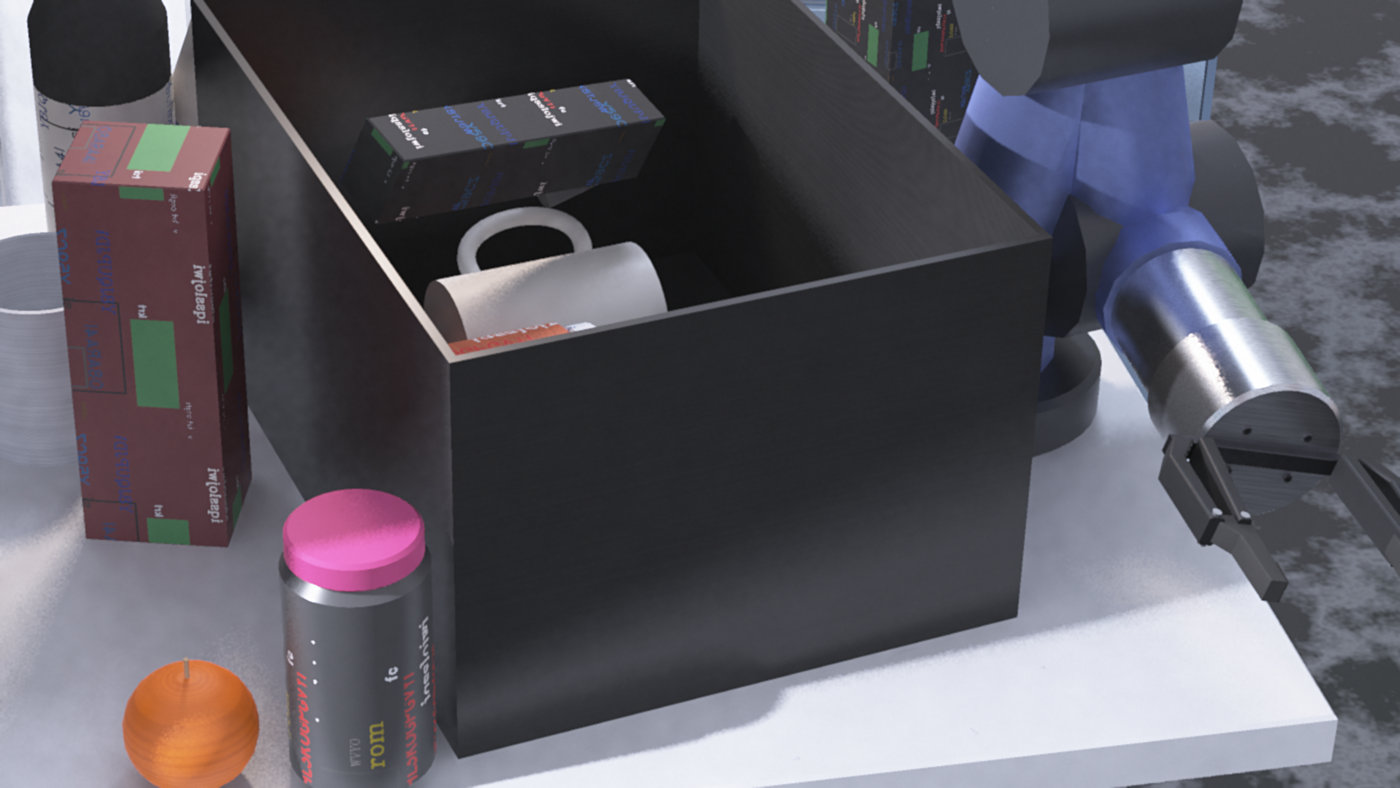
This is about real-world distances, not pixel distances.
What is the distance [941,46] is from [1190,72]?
79.1cm

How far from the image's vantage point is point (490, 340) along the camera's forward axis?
1.657 metres

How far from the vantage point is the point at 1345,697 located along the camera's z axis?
8.413 feet

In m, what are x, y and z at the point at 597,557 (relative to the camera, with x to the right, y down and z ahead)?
(-0.047, 0.076, 1.491)

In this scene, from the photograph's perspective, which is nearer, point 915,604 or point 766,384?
point 766,384

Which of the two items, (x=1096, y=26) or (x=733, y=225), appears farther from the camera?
(x=733, y=225)

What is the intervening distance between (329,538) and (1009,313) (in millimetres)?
338

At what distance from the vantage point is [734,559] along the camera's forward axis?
5.007 ft

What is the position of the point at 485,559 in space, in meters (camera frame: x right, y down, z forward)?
(-0.098, 0.075, 1.464)

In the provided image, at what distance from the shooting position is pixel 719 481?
149.8 centimetres

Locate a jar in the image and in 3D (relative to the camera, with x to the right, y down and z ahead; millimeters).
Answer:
[358, 641], at (-152, 110, 1436)

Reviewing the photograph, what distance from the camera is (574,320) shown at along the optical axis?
5.672 feet

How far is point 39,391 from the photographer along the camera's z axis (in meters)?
1.693

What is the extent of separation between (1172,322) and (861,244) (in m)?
0.183

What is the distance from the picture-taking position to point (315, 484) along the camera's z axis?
1668 mm

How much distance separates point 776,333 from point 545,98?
0.307 m

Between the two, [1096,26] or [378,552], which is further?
[1096,26]

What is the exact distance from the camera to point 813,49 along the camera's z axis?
1.704 meters
